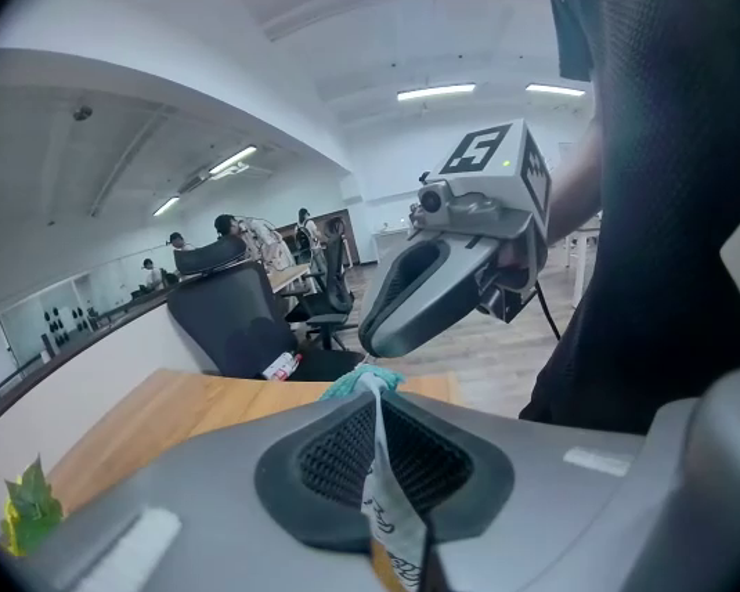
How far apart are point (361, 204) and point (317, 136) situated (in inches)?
69.75

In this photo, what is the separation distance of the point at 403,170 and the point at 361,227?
4.600 feet

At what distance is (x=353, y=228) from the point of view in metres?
4.25

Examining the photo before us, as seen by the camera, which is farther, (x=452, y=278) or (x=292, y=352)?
(x=292, y=352)

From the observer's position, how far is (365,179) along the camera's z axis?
3.80m

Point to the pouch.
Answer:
(383, 491)

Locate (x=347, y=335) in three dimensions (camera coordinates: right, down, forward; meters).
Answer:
(-0.223, 0.397, 2.077)

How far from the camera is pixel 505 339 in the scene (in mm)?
1431

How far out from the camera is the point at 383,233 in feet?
13.18

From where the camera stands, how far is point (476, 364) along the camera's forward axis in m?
1.30

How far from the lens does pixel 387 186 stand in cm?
375.9

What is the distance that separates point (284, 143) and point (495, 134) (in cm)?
259.1

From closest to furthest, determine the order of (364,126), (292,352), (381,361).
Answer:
(292,352)
(381,361)
(364,126)

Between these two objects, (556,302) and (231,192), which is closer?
(556,302)

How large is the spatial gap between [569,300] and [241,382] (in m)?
2.59

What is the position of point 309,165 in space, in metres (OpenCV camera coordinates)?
(-1.295, -2.725, 3.851)

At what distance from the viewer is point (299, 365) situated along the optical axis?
1.03m

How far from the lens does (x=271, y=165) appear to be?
153.83 inches
